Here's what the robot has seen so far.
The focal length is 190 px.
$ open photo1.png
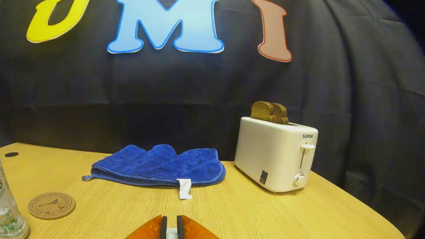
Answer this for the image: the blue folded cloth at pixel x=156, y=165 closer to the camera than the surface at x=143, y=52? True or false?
true

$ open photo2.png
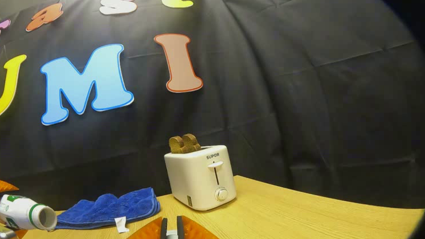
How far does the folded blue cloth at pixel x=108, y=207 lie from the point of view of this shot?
about 35.4 centimetres

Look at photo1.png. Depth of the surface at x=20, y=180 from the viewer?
about 19.8 centimetres

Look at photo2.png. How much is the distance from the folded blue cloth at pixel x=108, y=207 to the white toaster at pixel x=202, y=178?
about 25.9 centimetres

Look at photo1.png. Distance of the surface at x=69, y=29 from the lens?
about 40.0 centimetres

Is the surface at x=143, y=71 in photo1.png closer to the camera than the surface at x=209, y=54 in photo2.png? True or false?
true

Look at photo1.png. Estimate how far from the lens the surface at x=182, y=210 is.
about 25.1 centimetres

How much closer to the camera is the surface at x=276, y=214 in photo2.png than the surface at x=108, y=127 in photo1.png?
20.8 centimetres

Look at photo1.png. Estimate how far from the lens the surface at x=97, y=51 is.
about 46.7 centimetres

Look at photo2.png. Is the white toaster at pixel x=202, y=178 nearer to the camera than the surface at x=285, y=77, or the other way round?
the white toaster at pixel x=202, y=178

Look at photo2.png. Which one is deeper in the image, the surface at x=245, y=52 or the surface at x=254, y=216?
the surface at x=245, y=52

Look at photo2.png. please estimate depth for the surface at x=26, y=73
about 43.8 centimetres

